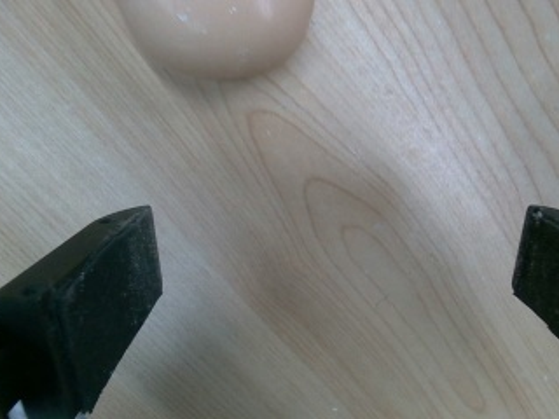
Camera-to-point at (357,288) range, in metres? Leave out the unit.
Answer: 0.141
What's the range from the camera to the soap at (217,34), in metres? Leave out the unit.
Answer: 0.104
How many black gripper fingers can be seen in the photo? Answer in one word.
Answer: Two
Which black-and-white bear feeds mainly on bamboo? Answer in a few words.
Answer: The giant panda
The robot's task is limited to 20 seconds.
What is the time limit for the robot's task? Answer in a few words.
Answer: 20 seconds
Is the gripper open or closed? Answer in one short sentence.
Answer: The gripper is open.
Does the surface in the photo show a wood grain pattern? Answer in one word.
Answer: Yes
